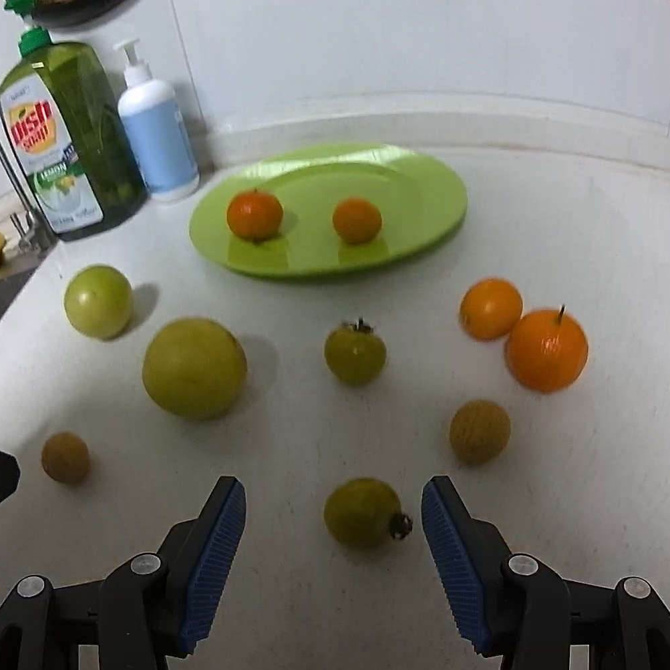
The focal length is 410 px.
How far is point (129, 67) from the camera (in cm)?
27.5
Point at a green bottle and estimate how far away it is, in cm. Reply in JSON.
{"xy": [54, 103], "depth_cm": 25.2}
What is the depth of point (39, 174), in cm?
30.4
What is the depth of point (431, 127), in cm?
38.4
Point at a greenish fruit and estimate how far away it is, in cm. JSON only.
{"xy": [195, 362], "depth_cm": 17.5}
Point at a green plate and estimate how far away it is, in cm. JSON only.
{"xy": [421, 199], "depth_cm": 29.9}
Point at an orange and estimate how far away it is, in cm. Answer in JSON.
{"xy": [548, 341], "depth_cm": 16.9}
